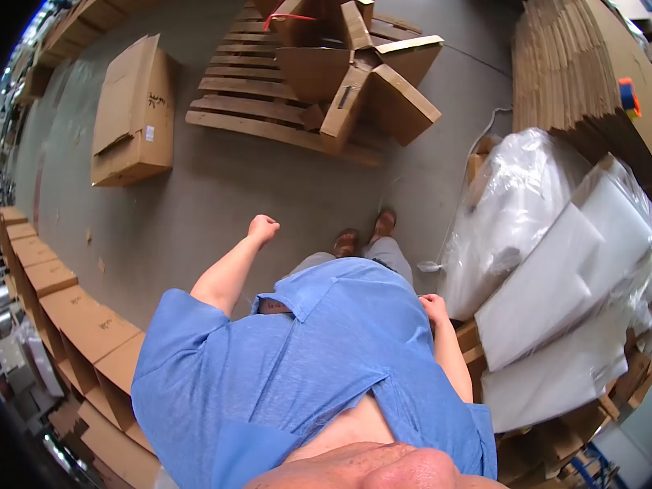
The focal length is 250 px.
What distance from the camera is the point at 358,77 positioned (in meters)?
0.738

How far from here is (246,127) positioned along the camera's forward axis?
1.227m

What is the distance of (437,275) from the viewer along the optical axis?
56.37 inches

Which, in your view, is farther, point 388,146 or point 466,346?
point 388,146

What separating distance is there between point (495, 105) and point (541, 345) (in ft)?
4.819

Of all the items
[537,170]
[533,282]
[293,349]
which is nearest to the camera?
[293,349]

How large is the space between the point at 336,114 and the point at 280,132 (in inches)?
21.77

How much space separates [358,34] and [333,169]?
740 mm

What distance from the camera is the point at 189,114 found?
1.271m

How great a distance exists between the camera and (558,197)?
654mm

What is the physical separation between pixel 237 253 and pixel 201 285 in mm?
132

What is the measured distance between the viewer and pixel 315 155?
1.275 metres

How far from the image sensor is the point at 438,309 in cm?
62.3

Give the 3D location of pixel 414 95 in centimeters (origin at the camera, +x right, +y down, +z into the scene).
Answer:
(30.7, -53.6, 74.3)

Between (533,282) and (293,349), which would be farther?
(533,282)

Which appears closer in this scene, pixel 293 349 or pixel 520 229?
pixel 293 349

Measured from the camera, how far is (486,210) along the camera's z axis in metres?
0.872

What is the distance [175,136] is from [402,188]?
1.526 metres

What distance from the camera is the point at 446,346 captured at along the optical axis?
20.19 inches

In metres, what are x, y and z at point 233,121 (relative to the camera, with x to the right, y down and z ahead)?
(-0.539, -0.685, 1.225)

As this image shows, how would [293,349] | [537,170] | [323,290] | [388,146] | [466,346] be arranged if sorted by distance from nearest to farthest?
[293,349]
[323,290]
[537,170]
[466,346]
[388,146]

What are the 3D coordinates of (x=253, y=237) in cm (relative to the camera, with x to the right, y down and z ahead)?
(-18.5, -1.8, 62.2)

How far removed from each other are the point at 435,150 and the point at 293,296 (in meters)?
1.326
